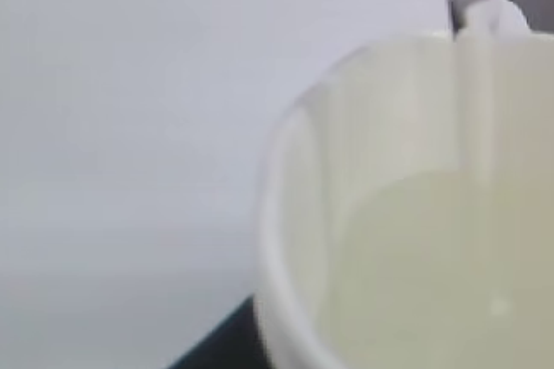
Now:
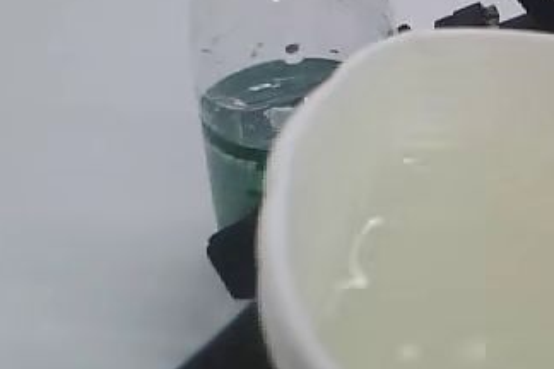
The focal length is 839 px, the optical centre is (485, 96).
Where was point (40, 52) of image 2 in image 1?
out of view
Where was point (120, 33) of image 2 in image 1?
out of view
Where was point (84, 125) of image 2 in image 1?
out of view
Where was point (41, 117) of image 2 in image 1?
out of view
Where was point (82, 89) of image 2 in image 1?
out of view
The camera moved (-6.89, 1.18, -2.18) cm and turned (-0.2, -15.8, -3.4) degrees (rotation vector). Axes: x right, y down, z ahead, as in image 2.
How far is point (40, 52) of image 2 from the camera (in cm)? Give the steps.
In image 1: out of view, so can't triangulate
Estimated depth ~ 42.8 cm
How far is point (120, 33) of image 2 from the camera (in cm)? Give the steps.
In image 1: out of view, so can't triangulate
Estimated depth ~ 44.9 cm
